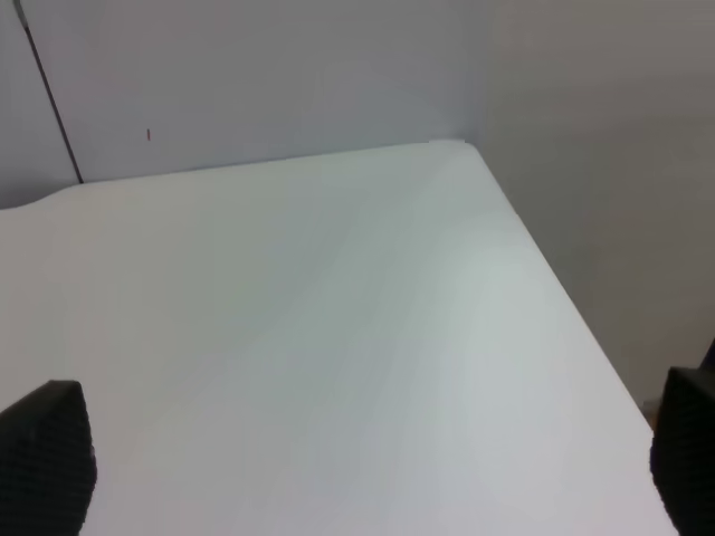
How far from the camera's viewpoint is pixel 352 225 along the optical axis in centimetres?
61.5

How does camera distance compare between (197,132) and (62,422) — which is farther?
(197,132)

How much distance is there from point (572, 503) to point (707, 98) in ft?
1.919

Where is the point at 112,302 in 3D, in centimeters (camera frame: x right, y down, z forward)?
(-19.3, 2.4, 54.0)

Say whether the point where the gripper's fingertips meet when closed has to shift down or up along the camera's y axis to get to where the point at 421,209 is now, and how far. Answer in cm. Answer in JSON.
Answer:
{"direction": "up", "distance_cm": 9.0}

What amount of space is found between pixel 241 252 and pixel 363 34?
23.6 cm

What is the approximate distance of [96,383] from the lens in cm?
47.5

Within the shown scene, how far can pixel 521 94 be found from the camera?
0.715 m

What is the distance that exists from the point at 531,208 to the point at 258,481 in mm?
548

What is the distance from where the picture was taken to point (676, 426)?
114mm

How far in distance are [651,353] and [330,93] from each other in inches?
29.02

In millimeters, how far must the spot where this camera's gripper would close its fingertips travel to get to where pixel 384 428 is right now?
313

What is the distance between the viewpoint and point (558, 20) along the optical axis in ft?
2.187

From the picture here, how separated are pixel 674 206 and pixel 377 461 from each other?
65.4 centimetres

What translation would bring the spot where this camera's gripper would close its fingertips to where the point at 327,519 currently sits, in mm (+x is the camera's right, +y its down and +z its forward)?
(-20, 107, 256)

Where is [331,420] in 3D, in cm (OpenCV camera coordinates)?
(-1.5, 9.5, 43.3)

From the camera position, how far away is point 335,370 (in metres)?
0.470

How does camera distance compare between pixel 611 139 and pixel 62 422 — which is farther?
pixel 611 139

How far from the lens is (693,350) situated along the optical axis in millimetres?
1121

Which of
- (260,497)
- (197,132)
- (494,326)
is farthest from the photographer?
(197,132)

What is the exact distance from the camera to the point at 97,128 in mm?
638

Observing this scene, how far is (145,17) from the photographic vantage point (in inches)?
22.83

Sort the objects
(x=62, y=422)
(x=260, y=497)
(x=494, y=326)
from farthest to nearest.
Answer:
(x=494, y=326)
(x=260, y=497)
(x=62, y=422)

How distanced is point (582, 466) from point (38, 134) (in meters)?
0.540

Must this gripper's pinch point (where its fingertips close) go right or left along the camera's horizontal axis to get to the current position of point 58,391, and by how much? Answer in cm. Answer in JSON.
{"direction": "left", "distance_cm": 5.3}

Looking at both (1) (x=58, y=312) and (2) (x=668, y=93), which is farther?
(2) (x=668, y=93)

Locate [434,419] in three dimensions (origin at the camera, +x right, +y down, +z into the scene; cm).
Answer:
(5.0, 9.3, 42.8)
